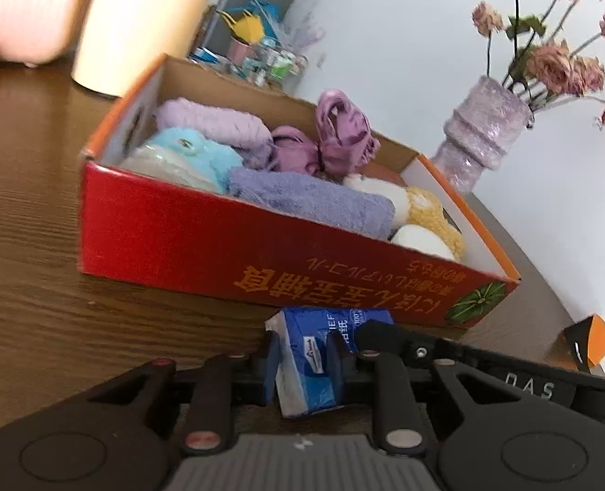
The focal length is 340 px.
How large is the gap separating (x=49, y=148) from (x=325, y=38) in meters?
1.908

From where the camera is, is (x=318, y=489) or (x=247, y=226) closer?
(x=318, y=489)

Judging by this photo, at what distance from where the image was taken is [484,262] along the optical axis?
0.966 feet

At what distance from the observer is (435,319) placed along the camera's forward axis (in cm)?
25.9

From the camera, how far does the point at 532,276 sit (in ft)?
1.771

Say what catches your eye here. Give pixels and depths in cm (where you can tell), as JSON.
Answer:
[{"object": "cream thermos jug", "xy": [141, 16], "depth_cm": 26.6}, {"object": "lilac towel", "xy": [307, 200], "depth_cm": 22.8}, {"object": "red cardboard box", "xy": [197, 241], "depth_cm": 15.7}, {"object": "blue tissue pack", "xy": [317, 329], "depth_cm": 16.0}, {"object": "light blue plush", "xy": [197, 154]}]

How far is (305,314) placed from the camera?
16.3 cm

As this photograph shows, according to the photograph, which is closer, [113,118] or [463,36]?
[113,118]

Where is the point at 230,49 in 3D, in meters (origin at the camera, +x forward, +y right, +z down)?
(2.362, -0.565, -1.554)

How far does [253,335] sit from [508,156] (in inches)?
31.35

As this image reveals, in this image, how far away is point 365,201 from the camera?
25.8 cm

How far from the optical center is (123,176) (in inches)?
4.90

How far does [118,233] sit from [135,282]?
37 millimetres

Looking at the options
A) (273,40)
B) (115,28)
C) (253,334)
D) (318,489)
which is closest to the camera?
(318,489)

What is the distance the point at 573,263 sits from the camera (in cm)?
54.1

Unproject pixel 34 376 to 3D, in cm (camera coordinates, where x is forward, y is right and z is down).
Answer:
(10.8, -11.7, 5.6)

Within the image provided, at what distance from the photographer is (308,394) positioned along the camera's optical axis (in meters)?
0.140

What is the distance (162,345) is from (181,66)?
263 mm
